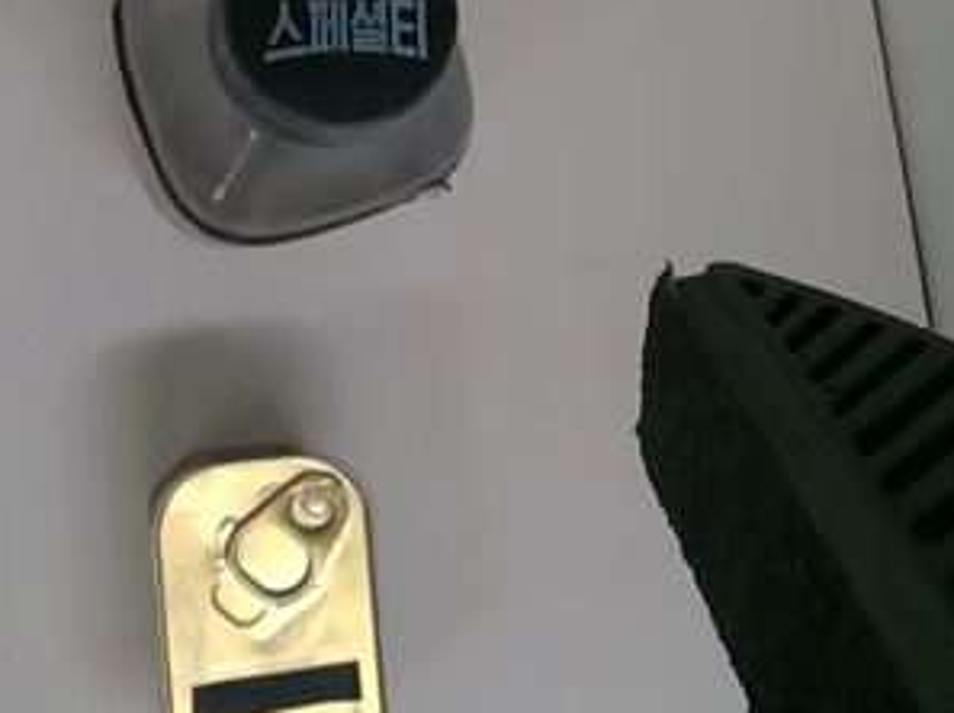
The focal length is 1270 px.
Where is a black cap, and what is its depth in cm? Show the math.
Location: (335, 1)
Opposite edges: (220, 11), (457, 11)
Size in pixels = 457 - 220 = 237 px
Physical size ~ 3.9 cm
Depth = focal length * physical size / size in pixels = 1270 * 3.9 / 237 = 20.9 cm
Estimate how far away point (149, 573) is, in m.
0.355
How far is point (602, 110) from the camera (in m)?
0.382
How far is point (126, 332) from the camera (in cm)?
35.8
